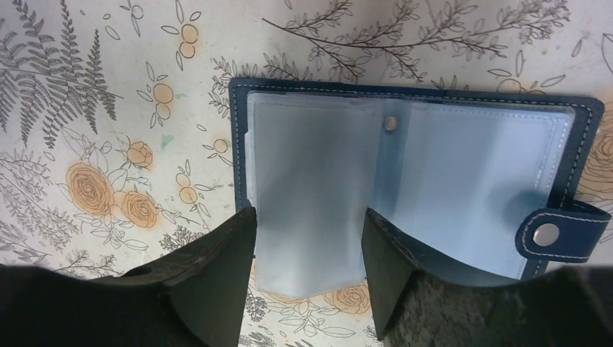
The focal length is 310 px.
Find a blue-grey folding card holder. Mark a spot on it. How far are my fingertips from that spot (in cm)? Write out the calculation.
Where the fingertips would meet: pixel (307, 215), depth ~ 14.9 cm
Blue-grey folding card holder: pixel (460, 162), depth ~ 13.6 cm
Ahead = object depth - fingertip depth = 13.6 - 14.9 = -1.3 cm
Right of the fingertips ~ 6.7 cm
Down from the fingertips ~ -2.5 cm
Straight-line distance = sqrt(ahead**2 + right**2 + down**2) = sqrt((-1.3)**2 + 6.7**2 + (-2.5)**2) = 7.3 cm
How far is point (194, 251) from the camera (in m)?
0.091
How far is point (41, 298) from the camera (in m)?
0.035
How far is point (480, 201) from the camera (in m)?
0.138
